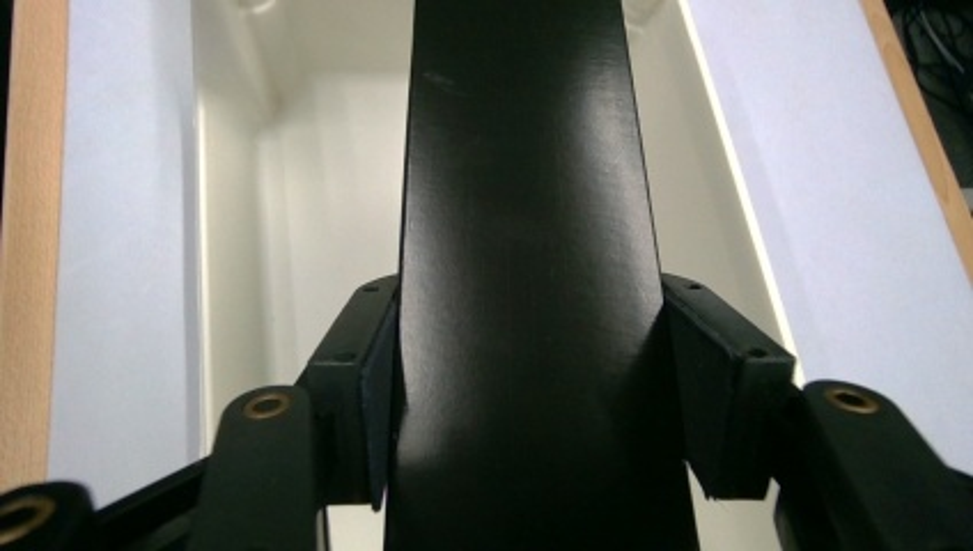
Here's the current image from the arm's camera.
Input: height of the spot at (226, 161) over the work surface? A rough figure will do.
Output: About 0.02 m
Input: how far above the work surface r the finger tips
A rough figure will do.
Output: About 0.13 m
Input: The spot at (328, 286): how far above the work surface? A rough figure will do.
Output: About 0.00 m
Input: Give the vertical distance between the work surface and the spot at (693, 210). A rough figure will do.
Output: About 0.06 m
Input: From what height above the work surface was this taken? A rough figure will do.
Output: About 0.23 m
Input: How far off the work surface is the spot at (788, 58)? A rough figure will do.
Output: About 0.00 m
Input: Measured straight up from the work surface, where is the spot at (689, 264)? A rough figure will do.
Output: About 0.05 m
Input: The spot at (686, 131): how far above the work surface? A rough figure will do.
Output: About 0.07 m
